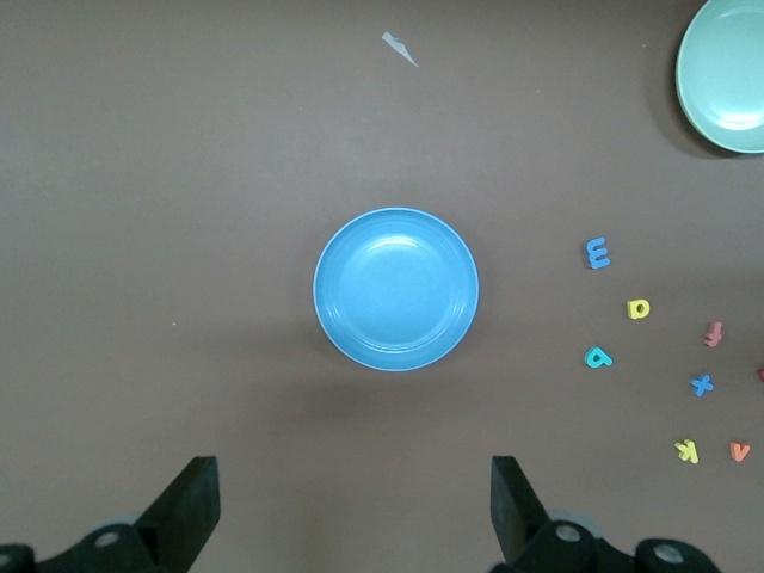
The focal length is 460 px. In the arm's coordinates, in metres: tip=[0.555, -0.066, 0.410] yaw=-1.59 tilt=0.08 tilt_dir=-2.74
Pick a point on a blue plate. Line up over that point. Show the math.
Blue plate: at (396, 273)
Going straight down, the gripper lands at: (366, 289)
Error right in the picture ~ 0.038 m
Error up in the picture ~ 0.018 m
Picture right, in the arm's axes = (cos(yaw), sin(yaw)) = (cos(-1.59), sin(-1.59)) = (-0.019, -1.000)
Picture up, in the arm's axes = (-sin(yaw), cos(yaw)) = (1.000, -0.019)
Move = error right * picture right + error up * picture up = 0.038 * (-0.019, -1.000) + 0.018 * (1.000, -0.019) = (0.017, -0.038) m
New position = tip + move = (0.555, -0.066) + (0.017, -0.038) = (0.572, -0.104) m
Distance to move = sqrt(0.017**2 + (-0.038)**2) = 0.042 m
Lined up already (within 0.02 m)? 0.042 >= 0.02, so no
